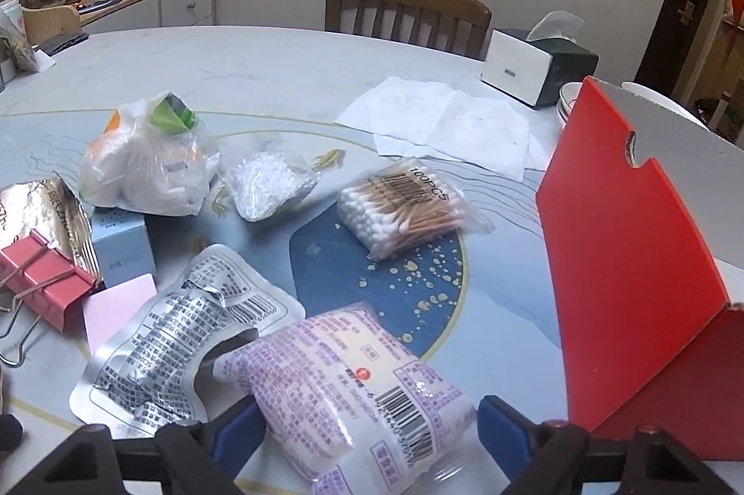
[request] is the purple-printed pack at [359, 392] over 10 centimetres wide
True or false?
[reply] false
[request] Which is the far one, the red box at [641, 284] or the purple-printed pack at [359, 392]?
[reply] the red box
